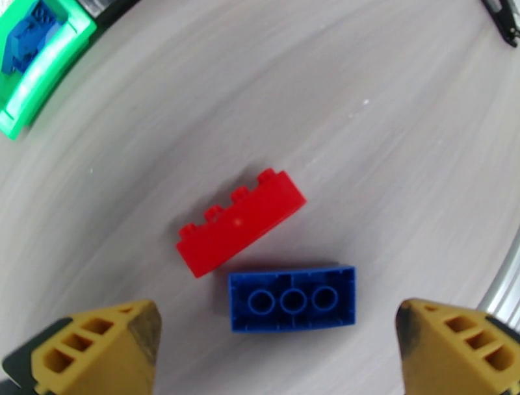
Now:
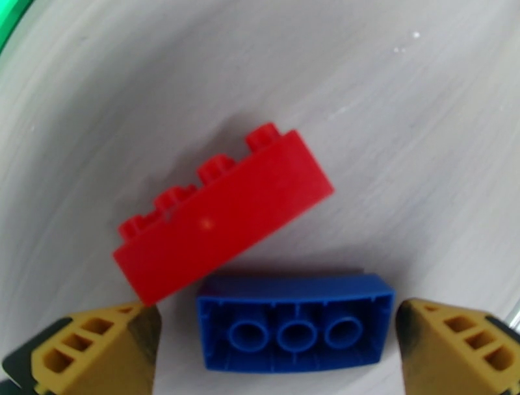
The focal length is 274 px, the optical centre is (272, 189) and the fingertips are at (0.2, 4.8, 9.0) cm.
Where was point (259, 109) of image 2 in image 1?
[264, 162]
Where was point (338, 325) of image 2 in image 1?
[320, 292]
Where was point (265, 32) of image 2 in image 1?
[265, 111]
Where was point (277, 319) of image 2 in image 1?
[280, 290]
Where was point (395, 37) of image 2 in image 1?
[351, 105]
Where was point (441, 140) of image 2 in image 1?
[386, 173]
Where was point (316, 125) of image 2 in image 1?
[299, 170]
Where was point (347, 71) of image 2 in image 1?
[317, 134]
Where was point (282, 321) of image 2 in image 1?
[283, 290]
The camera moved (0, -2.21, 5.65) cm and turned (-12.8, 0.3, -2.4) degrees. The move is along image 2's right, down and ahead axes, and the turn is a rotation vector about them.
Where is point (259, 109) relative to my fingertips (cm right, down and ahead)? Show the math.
In image 1: (264, 162)
Lens distortion: small, but the point shifts too little to triangulate reliably
Depth ~ 9.5 cm
Right of the camera = (x - centre x) * depth / focal length = (259 - 272) * 9.5 / 274 = -0.5 cm
Down from the camera = (y - centre y) * depth / focal length = (109 - 189) * 9.5 / 274 = -2.8 cm
Offset = (right, down, depth) - fingertips = (-0.5, -2.8, 9.5) - (0.2, 4.8, 9.0) = (-0.7, -7.6, 0.5) cm
Between the fingers? no
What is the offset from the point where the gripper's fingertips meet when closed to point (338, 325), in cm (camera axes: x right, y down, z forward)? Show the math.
In image 1: (320, 292)
Lens distortion: too large to triangulate
Depth ~ 8.6 cm
Right of the camera ~ 2.3 cm
Down from the camera ~ 4.9 cm
Offset = (right, down, depth) - fingertips = (2.3, 4.9, 8.6) - (0.2, 4.8, 9.0) = (2.1, 0.1, -0.4) cm
Between the fingers? maybe
